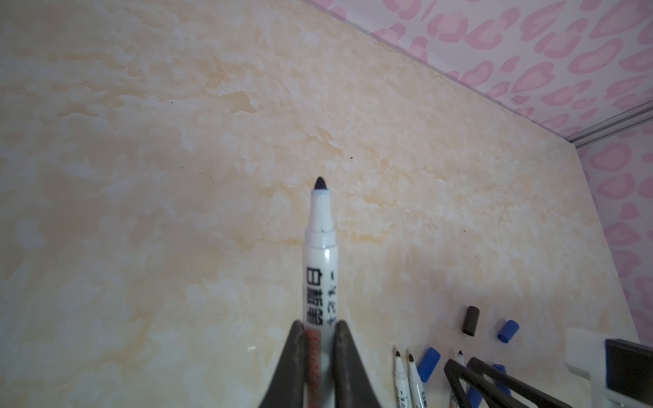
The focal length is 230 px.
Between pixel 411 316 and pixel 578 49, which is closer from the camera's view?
pixel 411 316

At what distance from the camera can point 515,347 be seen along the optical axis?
0.334 m

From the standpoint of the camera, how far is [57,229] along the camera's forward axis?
185 mm

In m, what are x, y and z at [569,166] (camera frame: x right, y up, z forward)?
(0.630, 0.086, 0.571)

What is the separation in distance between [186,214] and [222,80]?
161 millimetres

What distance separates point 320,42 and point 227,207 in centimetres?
29.0

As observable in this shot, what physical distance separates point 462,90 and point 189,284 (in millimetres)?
586

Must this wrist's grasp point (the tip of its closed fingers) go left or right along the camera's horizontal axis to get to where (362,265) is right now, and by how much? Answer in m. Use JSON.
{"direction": "right", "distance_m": 0.055}

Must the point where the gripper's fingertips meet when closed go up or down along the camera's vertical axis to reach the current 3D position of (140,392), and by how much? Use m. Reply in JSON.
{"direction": "down", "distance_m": 0.086}

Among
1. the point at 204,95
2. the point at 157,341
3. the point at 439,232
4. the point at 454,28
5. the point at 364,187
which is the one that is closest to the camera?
the point at 157,341

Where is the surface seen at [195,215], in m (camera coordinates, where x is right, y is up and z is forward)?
(-0.121, -0.011, 0.225)

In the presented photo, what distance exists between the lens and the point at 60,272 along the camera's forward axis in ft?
0.585

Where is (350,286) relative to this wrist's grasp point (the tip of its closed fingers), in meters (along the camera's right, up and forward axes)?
(0.039, -0.039, 0.171)

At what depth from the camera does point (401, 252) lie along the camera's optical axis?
1.002 ft

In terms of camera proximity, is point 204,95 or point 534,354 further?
point 534,354

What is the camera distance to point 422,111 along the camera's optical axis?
411 mm

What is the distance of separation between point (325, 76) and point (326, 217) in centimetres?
32.3

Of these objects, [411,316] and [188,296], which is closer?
[188,296]

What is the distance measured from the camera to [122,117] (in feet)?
0.742

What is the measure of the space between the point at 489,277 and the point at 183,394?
0.414 m

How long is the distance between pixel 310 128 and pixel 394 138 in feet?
0.467

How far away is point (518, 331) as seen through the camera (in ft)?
1.134

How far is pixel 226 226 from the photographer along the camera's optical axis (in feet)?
0.764

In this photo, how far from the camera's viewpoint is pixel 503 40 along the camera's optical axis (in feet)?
1.452

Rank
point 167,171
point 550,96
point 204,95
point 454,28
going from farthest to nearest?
point 550,96
point 454,28
point 204,95
point 167,171

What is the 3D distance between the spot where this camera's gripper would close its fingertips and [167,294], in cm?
17.0

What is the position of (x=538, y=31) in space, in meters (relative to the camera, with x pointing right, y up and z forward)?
(0.409, 0.299, 0.424)
